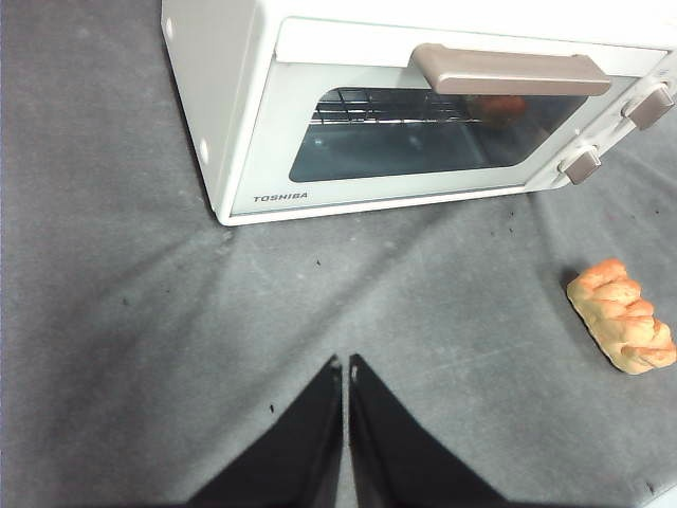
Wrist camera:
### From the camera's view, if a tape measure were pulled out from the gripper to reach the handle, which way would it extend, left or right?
Right.

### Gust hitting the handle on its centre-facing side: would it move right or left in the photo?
Right.

